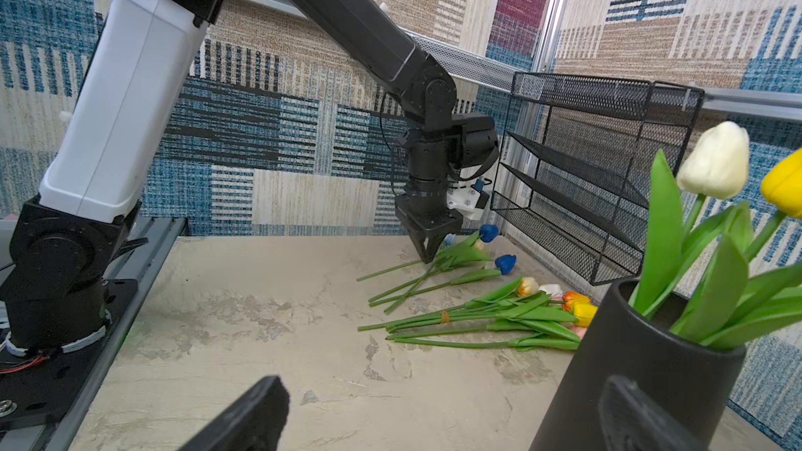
[request] If the camera pans steadily, which direction, right or left, makes the yellow tulip at column 789, row 186 drop out of view soonest?
a. right b. left
[reply] b
[request] Someone directly behind the camera, looking where it looks, wants to face the yellow tulip at column 789, row 186. Should they turn left or right?
a. right b. left
[reply] a
[request] Reading the photo row by row from the top, which of the black vase at column 688, row 375 or the yellow tulip at column 789, row 186 would you reach first?
a. the yellow tulip b. the black vase
[reply] a
